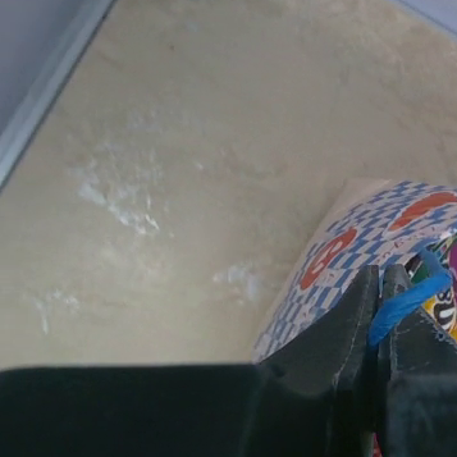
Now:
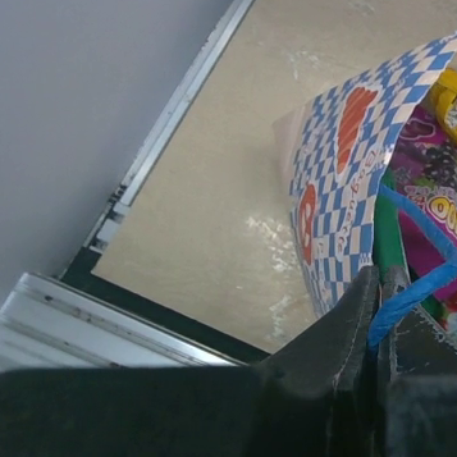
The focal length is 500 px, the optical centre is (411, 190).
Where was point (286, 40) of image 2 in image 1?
[29, 281]
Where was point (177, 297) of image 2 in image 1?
out of view
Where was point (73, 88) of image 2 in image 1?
out of view
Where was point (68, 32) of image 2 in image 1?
out of view
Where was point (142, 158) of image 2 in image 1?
out of view
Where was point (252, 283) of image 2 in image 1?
out of view
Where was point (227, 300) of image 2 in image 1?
out of view
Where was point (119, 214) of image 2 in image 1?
out of view
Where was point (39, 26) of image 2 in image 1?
out of view
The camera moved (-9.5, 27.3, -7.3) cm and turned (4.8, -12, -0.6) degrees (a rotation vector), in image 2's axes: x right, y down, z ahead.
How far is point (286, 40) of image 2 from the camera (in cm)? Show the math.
Same point in image 1: (29, 281)
Lens distortion: too large to triangulate
Estimated depth: about 53.6 cm
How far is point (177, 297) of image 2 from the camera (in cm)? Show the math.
Same point in image 1: out of view, so can't triangulate
Estimated depth: about 47.0 cm
